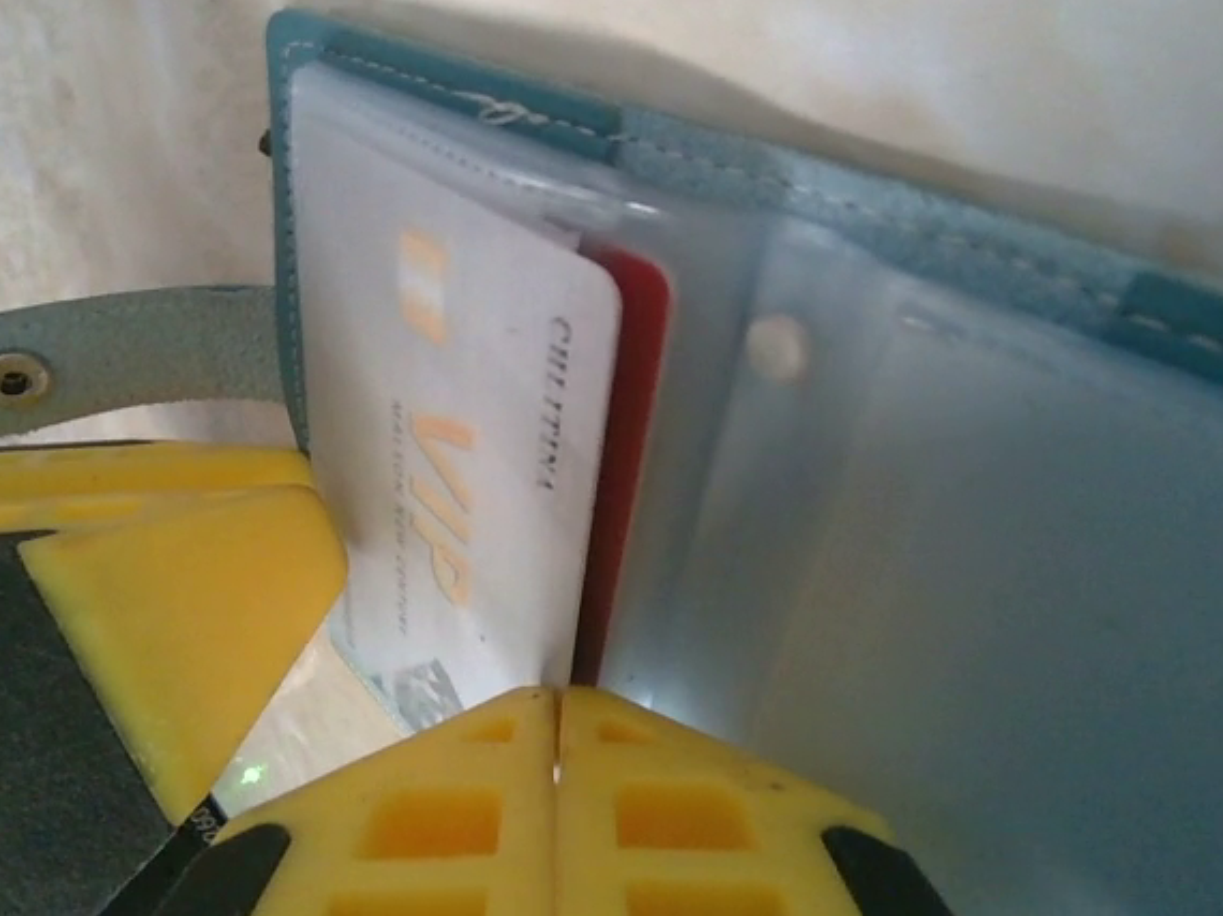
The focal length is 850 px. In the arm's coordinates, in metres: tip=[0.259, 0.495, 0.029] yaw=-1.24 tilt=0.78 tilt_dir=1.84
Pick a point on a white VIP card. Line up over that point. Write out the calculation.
White VIP card: at (481, 447)
Spot straight below the gripper: (606, 695)
Gap right in the image ~ -0.012 m
Gap up in the image ~ 0.030 m
Image right, in the arm's axes = (cos(yaw), sin(yaw)) = (cos(-1.24), sin(-1.24)) = (0.325, -0.946)
Image up, in the arm's axes = (-sin(yaw), cos(yaw)) = (0.946, 0.325)
Move = gap right * image right + gap up * image up = -0.012 * (0.325, -0.946) + 0.030 * (0.946, 0.325) = (0.024, 0.021) m
Goal = tip + move = (0.259, 0.495) + (0.024, 0.021) = (0.283, 0.516) m
Length of the move = sqrt(0.024**2 + 0.021**2) = 0.032 m
Lined up already (within 0.02 m)? 0.032 >= 0.02, so no
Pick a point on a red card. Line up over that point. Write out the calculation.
Red card: at (629, 404)
Spot straight below the gripper: (606, 695)
Gap right in the image ~ 0.003 m
Gap up in the image ~ 0.038 m
Image right, in the arm's axes = (cos(yaw), sin(yaw)) = (cos(-1.24), sin(-1.24)) = (0.325, -0.946)
Image up, in the arm's axes = (-sin(yaw), cos(yaw)) = (0.946, 0.325)
Move = gap right * image right + gap up * image up = 0.003 * (0.325, -0.946) + 0.038 * (0.946, 0.325) = (0.037, 0.010) m
Goal = tip + move = (0.259, 0.495) + (0.037, 0.010) = (0.296, 0.505) m
Length of the move = sqrt(0.037**2 + 0.010**2) = 0.038 m
Lined up already (within 0.02 m)? 0.038 >= 0.02, so no
